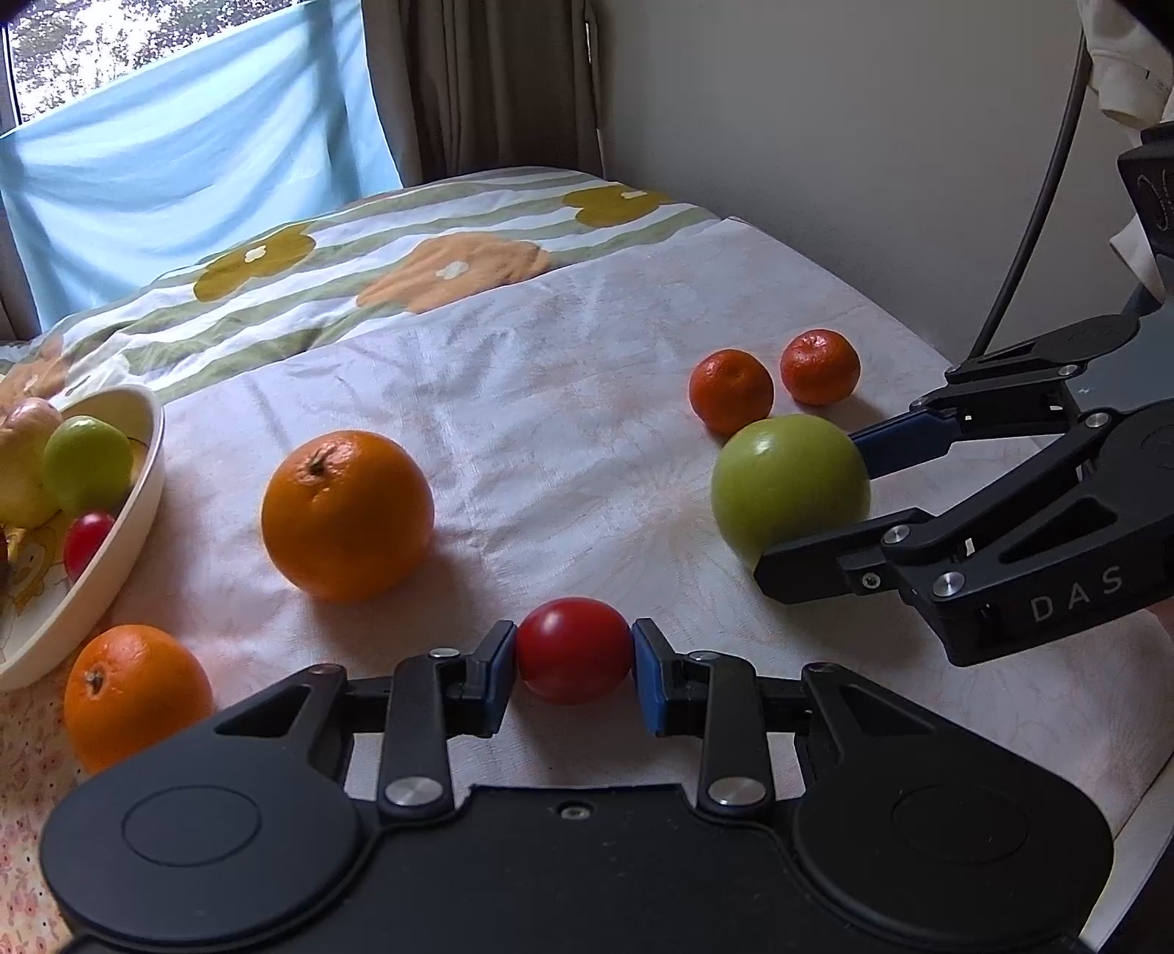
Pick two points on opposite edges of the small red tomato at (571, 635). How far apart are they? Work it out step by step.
Actual span ≈ 2.8 cm
Opposite edges: (565, 598), (583, 702)
Apparent span = √((583 - 565)² + (702 - 598)²) = 106 px
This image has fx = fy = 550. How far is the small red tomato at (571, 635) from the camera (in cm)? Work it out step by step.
Distance = focal length · actual span / apparent span = 550 · 2.8 / 106 = 14.5 cm
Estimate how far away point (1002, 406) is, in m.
0.134
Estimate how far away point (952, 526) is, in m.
0.098
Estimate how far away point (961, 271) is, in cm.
58.8
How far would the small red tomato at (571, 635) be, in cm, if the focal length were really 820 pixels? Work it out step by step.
Distance = focal length · actual span / apparent span = 820 · 2.8 / 106 = 21.7 cm
